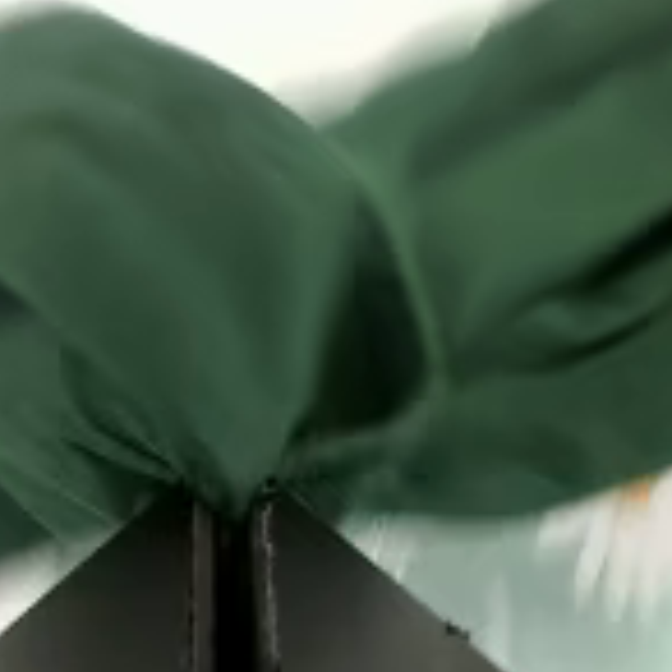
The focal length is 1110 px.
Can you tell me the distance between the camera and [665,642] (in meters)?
0.49

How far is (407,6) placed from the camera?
0.45 meters

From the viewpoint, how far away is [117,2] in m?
0.37

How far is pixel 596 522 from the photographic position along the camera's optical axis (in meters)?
0.48

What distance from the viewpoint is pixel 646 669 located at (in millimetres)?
483

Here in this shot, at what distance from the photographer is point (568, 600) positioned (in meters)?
0.46

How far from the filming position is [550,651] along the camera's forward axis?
0.45 m

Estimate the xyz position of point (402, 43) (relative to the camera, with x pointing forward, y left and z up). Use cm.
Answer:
(44.6, -2.6, 11.7)

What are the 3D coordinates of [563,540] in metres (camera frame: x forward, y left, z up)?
(0.465, -0.094, -0.085)

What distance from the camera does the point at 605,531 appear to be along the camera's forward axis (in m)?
0.48

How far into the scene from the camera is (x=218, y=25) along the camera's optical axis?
396 mm
